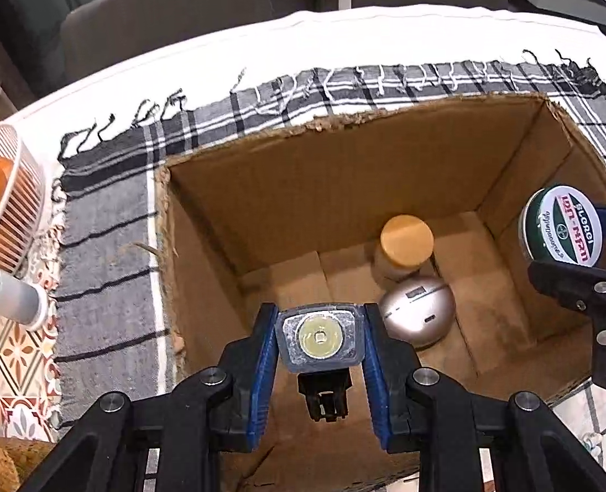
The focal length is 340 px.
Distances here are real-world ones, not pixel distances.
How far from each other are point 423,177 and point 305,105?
0.667 ft

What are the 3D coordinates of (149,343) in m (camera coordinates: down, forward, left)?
(0.083, 0.260, 0.131)

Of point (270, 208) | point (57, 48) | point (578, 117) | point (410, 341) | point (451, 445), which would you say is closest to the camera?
point (451, 445)

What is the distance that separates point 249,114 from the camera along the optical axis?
359 millimetres

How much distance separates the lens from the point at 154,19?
1.382ft

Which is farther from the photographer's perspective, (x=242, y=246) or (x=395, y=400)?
(x=242, y=246)

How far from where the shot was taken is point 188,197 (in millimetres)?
164

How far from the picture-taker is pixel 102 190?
33.0 centimetres

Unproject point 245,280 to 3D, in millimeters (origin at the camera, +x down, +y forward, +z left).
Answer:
(28, 269, 46)

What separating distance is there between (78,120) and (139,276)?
291 mm

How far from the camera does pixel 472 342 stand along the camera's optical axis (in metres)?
0.235

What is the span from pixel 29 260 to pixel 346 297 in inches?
13.94

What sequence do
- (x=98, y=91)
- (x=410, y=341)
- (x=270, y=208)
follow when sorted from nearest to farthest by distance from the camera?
(x=270, y=208) → (x=410, y=341) → (x=98, y=91)

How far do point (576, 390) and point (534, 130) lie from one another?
9.23 inches

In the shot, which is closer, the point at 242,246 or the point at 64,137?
the point at 242,246

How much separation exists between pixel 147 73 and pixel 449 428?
53.0cm

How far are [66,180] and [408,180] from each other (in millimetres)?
387

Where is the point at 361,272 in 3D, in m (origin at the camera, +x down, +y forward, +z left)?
(0.021, 0.269, -0.047)

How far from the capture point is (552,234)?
0.126 m

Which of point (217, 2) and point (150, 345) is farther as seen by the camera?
point (217, 2)

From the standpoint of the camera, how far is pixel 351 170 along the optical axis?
0.600ft

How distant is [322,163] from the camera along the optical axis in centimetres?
17.2

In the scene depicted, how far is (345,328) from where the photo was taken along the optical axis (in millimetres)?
102
